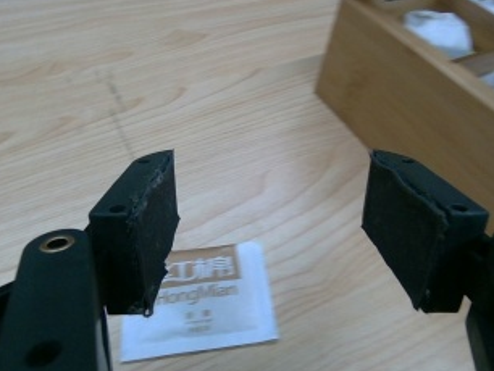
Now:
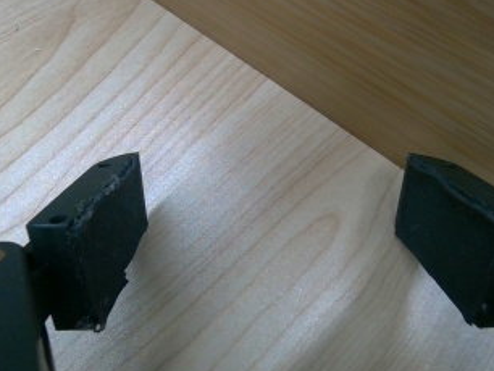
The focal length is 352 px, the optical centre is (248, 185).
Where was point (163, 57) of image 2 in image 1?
hidden
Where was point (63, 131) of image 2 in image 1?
[326, 227]
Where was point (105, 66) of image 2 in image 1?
[350, 195]
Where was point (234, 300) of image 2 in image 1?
[421, 363]
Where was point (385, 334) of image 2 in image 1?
out of view
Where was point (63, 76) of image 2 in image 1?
[326, 193]
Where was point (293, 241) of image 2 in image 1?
[457, 340]
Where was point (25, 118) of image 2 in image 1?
[304, 211]
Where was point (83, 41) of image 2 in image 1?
[337, 174]
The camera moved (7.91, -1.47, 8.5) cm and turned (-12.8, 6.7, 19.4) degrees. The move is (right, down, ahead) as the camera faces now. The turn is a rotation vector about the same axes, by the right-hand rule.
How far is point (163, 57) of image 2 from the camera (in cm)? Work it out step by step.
Match in image 1: hidden, so can't triangulate
Depth by eye ≈ 12.8 cm
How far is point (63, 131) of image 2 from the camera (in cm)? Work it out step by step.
Match in image 1: (326, 227)
Lens distortion: small
Corrected for the turn = (326, 227) rotated by (12.8, -6.7, -19.4) degrees = (281, 128)
Disparity in x = 281 - 63 = 218 px
Pixels from centre = 281 - 248 = 33 px
Depth = (focal length · move right - pixels from centre · move ahead) / disparity = (352 · 7.91 - 33 · 8.5) / 218 = (2784.32 - 280.5) / 218 = 2503.82 / 218 = 11.5 cm
